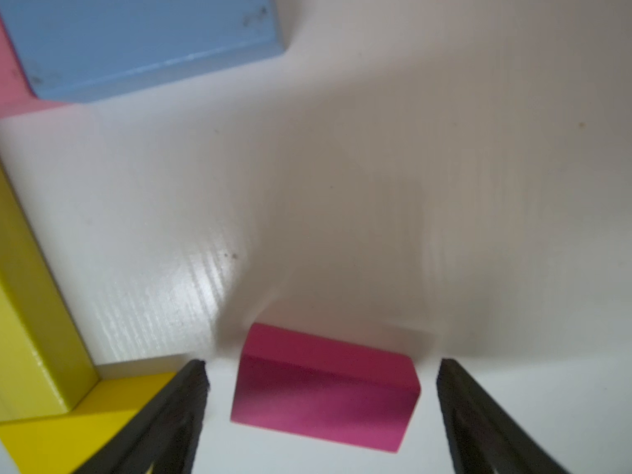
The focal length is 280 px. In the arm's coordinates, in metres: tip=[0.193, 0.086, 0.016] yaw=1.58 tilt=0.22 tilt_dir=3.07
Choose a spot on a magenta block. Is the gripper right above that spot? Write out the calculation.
Magenta block: pixel (325, 390)
Going straight down, the gripper lands at: (319, 381)
Gap right in the picture ≈ 0.001 m
Gap up in the picture ≈ 0.000 m
Picture right, in the arm's axes = (cos(yaw), sin(yaw)) = (cos(1.58), sin(1.58)) = (-0.009, 1.000)
Picture up, in the arm's axes = (-sin(yaw), cos(yaw)) = (-1.000, -0.009)
Move = gap right × picture right + gap up × picture up = 0.001 × (-0.009, 1.000) + 0.000 × (-1.000, -0.009) = (0.000, 0.001) m
New position = tip + move = (0.193, 0.086) + (0.000, 0.001) = (0.193, 0.087) m
Distance to move = √(0.000² + 0.001²) = 0.001 m
Lined up (within 0.02 m)? 0.001 < 0.02, so yes
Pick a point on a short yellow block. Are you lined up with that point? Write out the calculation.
Short yellow block: pixel (68, 433)
Going straight down, the gripper lands at: (319, 381)
Gap right in the picture ≈ -0.088 m
Gap up in the picture ≈ -0.019 m
Picture right, in the arm's axes = (cos(yaw), sin(yaw)) = (cos(1.58), sin(1.58)) = (-0.009, 1.000)
Picture up, in the arm's axes = (-sin(yaw), cos(yaw)) = (-1.000, -0.009)
Move = gap right × picture right + gap up × picture up = -0.088 × (-0.009, 1.000) + (-0.019) × (-1.000, -0.009) = (0.020, -0.088) m
New position = tip + move = (0.193, 0.086) + (0.020, -0.088) = (0.213, -0.002) m
Distance to move = √(0.020² + (-0.088)²) = 0.090 m
Lined up (within 0.02 m)? 0.090 ≥ 0.02, so no
